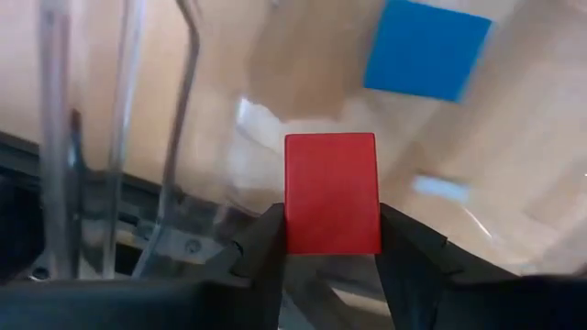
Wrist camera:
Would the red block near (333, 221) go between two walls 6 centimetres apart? Yes.
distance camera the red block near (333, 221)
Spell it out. Nine centimetres.
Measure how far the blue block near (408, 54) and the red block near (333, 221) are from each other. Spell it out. Eight centimetres.
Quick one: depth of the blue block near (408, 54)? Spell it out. Thirteen centimetres.
